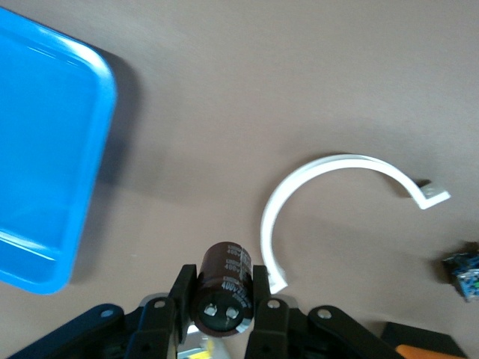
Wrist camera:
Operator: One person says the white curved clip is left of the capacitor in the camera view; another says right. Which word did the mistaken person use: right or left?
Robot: left
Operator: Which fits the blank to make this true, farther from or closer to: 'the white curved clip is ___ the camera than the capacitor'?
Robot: farther from
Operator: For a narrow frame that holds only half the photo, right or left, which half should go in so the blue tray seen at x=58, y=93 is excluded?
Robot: right
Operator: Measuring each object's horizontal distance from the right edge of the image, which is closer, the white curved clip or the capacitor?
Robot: the white curved clip
